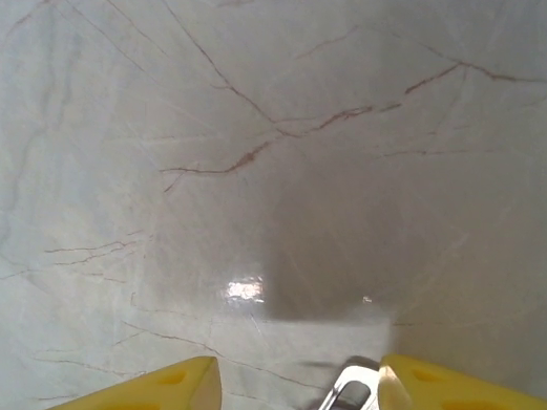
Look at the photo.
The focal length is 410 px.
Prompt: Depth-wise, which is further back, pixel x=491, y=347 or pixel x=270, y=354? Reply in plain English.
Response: Farther: pixel x=270, y=354

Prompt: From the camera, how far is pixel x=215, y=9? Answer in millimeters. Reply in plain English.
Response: Looks like 84 millimetres.

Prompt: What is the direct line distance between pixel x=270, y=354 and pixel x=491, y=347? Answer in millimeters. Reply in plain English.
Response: Somewhere around 53 millimetres.

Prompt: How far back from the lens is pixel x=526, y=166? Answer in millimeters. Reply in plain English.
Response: Depth: 72 millimetres.

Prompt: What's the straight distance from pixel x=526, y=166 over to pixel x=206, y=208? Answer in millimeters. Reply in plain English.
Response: My estimate is 68 millimetres.

